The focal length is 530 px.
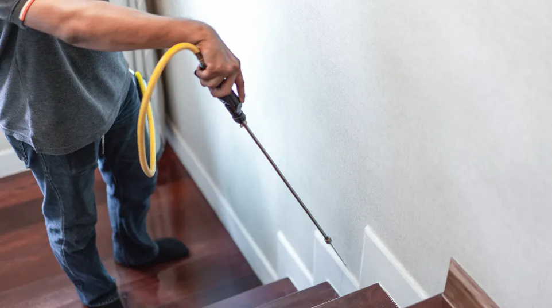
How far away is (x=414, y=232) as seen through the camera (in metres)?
1.02

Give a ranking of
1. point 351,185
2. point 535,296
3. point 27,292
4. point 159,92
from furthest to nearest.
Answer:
point 159,92 > point 27,292 > point 351,185 > point 535,296

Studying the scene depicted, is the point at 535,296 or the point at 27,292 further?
the point at 27,292

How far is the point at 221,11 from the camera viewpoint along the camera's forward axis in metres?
1.57

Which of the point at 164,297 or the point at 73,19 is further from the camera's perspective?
the point at 164,297

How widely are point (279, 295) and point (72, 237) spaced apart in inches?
25.5

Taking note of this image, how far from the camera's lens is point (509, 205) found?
78 cm

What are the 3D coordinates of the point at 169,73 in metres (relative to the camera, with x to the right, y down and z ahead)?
(-0.46, -0.35, 2.28)

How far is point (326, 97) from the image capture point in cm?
115

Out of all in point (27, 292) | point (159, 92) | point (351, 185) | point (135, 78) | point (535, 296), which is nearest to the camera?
point (535, 296)

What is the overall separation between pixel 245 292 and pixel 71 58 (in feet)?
3.03

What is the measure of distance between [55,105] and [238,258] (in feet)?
3.33

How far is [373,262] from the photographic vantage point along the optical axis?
118 cm

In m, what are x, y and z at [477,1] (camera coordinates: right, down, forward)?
(0.27, -0.21, 0.71)

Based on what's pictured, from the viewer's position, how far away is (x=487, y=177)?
0.80 meters

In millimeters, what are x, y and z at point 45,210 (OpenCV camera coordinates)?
(-624, 152, 1432)

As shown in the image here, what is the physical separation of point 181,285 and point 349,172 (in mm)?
962

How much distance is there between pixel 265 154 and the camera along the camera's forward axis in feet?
3.77

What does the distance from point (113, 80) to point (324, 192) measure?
23.3 inches

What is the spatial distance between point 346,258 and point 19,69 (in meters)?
0.87

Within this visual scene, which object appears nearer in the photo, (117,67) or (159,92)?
(117,67)

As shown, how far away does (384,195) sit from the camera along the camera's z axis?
42.0 inches

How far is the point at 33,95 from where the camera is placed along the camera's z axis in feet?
3.80
